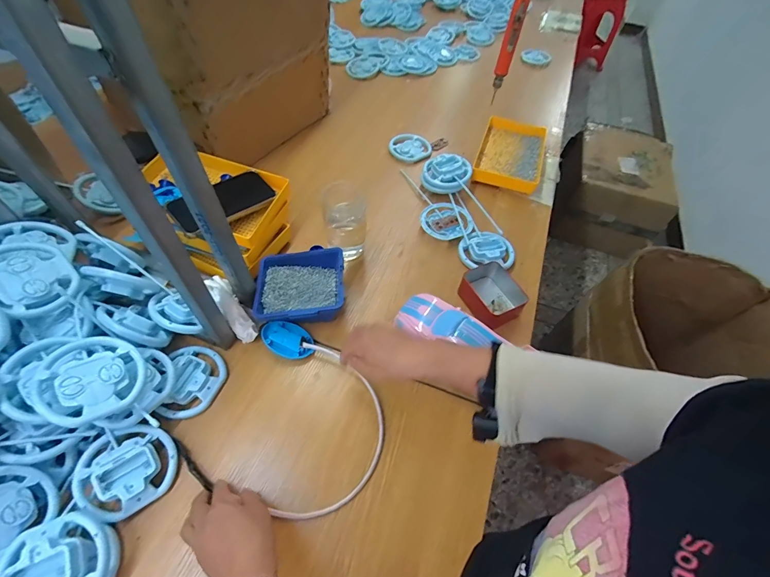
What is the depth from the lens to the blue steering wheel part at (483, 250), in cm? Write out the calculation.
Edge pixels: (458, 250), (514, 251)
Physical span across the line of sight: about 10.5 cm
Span in the image = sqrt((514 - 458)^2 + (251 - 250)^2) = 56 px
Focal length: about 360 px
Distance from the camera = focal length * physical span / span in the image = 360 * 10.5 / 56 = 67.5 cm
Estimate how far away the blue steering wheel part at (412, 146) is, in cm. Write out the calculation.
Edge pixels: (388, 149), (432, 149)
Physical span across the line of sight: about 10.2 cm
Span in the image = 432 - 388 = 44 px
Distance from the camera = focal length * physical span / span in the image = 360 * 10.2 / 44 = 83.5 cm
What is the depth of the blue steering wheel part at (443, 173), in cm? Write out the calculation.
Edge pixels: (420, 174), (472, 174)
Physical span across the line of sight: about 10.8 cm
Span in the image = 472 - 420 = 52 px
Distance from the camera = focal length * physical span / span in the image = 360 * 10.8 / 52 = 74.8 cm
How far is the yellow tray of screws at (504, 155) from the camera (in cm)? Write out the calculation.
Edge pixels: (520, 122), (503, 188)
Physical span across the line of sight: about 15.4 cm
Span in the image = sqrt((520 - 503)^2 + (188 - 122)^2) = 68 px
Distance from the camera = focal length * physical span / span in the image = 360 * 15.4 / 68 = 81.5 cm
